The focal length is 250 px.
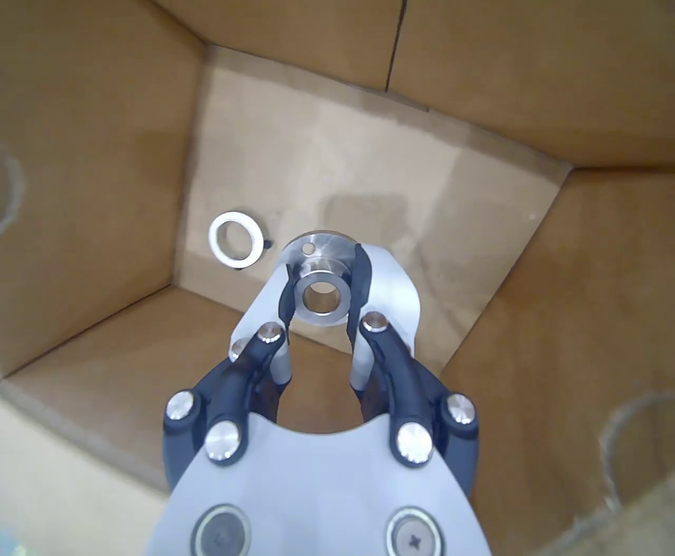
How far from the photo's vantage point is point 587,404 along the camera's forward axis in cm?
10.3

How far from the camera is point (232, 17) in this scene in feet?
0.43

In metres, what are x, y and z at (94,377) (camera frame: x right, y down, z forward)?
(-0.145, 0.068, 0.147)

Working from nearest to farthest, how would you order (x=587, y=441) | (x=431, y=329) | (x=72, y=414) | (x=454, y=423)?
(x=454, y=423), (x=587, y=441), (x=72, y=414), (x=431, y=329)

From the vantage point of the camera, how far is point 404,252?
21.0 cm

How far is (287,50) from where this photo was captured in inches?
6.16

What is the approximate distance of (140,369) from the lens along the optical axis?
0.16 m

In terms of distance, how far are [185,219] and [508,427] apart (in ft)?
0.97

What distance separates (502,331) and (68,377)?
0.955 feet

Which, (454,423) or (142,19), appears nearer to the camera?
(454,423)

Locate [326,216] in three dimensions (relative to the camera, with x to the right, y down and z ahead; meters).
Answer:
(-0.003, -0.044, 0.211)

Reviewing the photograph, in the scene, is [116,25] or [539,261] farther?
[539,261]

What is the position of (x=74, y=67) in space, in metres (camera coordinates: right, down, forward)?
(-0.125, -0.100, 0.108)

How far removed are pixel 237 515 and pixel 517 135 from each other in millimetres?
232

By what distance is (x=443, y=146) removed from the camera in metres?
0.18

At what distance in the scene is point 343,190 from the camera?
20.3cm

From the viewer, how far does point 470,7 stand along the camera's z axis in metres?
0.07

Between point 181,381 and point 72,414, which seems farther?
point 181,381

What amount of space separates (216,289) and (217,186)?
0.10 m

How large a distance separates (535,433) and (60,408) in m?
0.26

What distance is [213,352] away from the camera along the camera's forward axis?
0.20 meters

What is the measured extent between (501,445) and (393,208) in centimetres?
17.4

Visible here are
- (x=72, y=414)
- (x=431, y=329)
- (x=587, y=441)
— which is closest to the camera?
(x=587, y=441)
